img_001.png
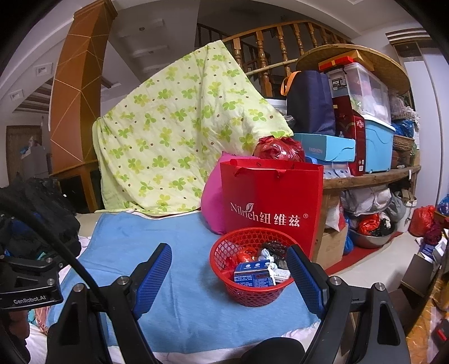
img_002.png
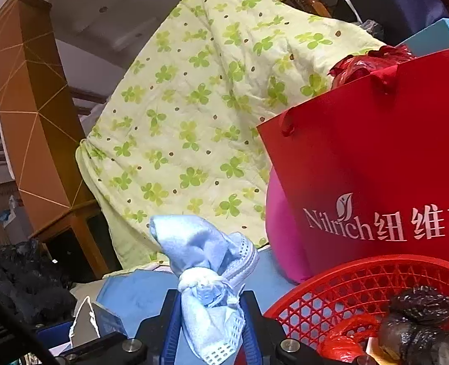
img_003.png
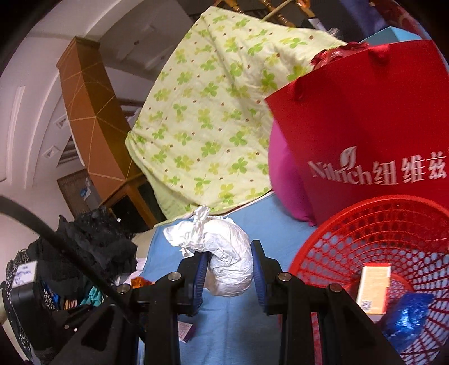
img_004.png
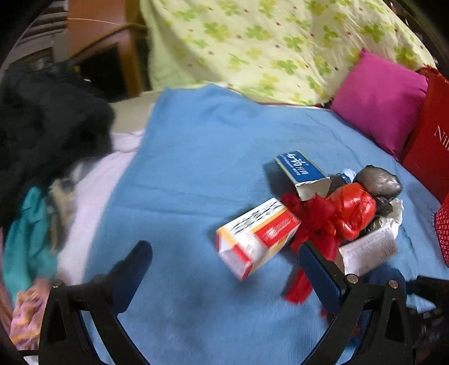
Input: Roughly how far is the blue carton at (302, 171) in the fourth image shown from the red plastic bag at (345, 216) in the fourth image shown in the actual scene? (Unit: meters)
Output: About 0.103 meters
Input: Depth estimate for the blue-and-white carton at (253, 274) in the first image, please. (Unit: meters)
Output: About 0.366 meters
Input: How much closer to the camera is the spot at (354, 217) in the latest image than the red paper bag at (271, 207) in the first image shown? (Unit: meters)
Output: 0.361 meters
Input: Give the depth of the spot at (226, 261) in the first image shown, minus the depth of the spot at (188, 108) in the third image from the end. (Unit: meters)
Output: -0.712 meters
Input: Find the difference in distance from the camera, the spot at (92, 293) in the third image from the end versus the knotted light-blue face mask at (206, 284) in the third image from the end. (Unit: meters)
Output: About 0.787 meters
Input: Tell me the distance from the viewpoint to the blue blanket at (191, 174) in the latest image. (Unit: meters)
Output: About 0.288 meters
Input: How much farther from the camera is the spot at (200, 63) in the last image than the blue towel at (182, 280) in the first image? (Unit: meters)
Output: 0.110 meters
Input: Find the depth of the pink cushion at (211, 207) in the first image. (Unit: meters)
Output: About 0.782 meters
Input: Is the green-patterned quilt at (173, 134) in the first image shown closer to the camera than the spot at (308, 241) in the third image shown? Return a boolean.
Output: False
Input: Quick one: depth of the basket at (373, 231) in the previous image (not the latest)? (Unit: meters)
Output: About 0.175 meters
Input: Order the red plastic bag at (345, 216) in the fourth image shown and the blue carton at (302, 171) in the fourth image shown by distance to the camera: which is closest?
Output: The red plastic bag
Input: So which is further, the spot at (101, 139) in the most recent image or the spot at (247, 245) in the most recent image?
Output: The spot at (101, 139) in the most recent image
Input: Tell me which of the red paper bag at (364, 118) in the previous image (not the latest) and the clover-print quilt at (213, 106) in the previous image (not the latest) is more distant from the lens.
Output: The clover-print quilt
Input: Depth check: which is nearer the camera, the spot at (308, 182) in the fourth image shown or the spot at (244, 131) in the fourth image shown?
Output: The spot at (308, 182) in the fourth image shown
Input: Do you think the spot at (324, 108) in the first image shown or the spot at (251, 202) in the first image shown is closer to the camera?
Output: The spot at (251, 202) in the first image shown
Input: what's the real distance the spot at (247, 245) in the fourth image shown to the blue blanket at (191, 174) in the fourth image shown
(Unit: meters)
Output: About 0.179 meters
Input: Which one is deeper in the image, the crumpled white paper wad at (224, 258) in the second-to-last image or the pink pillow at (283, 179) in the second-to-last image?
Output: The pink pillow
